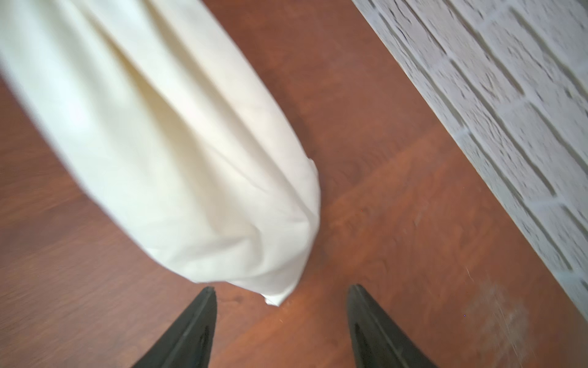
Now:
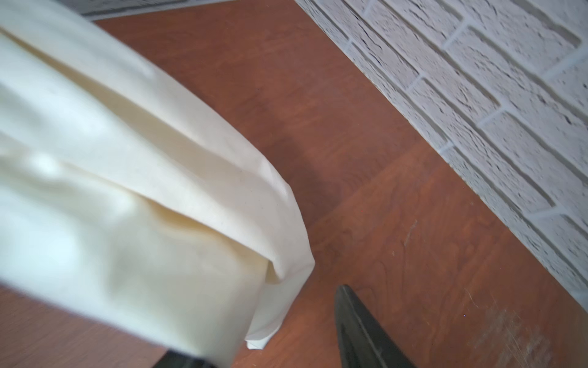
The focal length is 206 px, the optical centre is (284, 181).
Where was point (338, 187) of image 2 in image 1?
[358, 166]
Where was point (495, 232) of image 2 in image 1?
[496, 217]
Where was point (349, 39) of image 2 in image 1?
[376, 8]
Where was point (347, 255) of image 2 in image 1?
[364, 230]
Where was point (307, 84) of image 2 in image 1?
[331, 56]
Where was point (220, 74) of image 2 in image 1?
[243, 39]
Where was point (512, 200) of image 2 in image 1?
[516, 188]
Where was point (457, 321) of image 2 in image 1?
[455, 292]
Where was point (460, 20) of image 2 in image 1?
[502, 1]
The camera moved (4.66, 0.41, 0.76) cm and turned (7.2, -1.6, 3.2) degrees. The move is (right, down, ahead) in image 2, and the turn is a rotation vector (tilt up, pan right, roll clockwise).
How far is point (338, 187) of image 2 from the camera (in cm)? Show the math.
Match in image 1: (358, 166)
Lens distortion: small
Without the rotation = (358, 166) rotated by (-7.2, 1.6, -3.2) degrees = (364, 188)
Shift in x = 364 - 338 = 26 px
Pixels from centre = 364 - 284 = 80 px
Depth = (focal length × move right - pixels from centre × move ahead) / shift = (206 × 4.66 - 80 × 0.76) / 26 = (959.96 - 60.8) / 26 = 899.16 / 26 = 34.6 cm
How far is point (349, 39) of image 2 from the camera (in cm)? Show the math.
Match in image 1: (376, 8)
Lens distortion: small, but non-square pixels can throw off triangulation
Depth ≈ 48.8 cm
